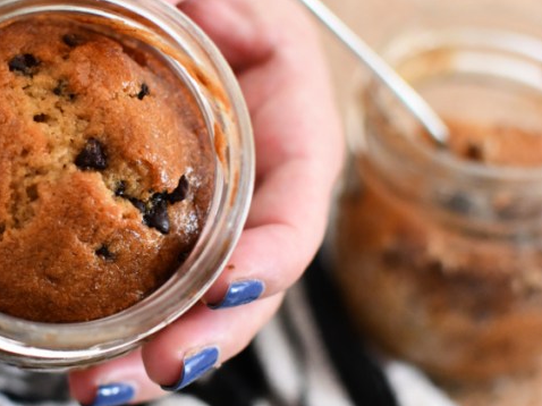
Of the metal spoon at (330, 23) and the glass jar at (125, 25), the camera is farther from the metal spoon.
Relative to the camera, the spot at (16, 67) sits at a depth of 29.8 centimeters.
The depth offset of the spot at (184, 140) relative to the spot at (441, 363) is -12.0 centimeters.
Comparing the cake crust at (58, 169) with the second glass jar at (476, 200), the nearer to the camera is the cake crust.
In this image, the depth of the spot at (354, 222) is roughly 42.2 centimeters.
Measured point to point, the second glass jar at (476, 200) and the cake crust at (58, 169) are 15.4 centimeters apart.
